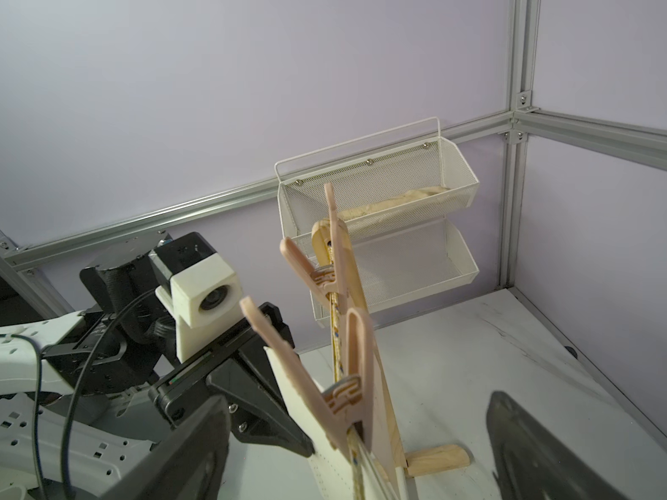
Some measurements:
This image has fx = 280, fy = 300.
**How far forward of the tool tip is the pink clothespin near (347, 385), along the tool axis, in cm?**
1.0 centimetres from the fingertips.

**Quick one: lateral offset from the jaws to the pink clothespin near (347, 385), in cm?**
0.3 centimetres left.

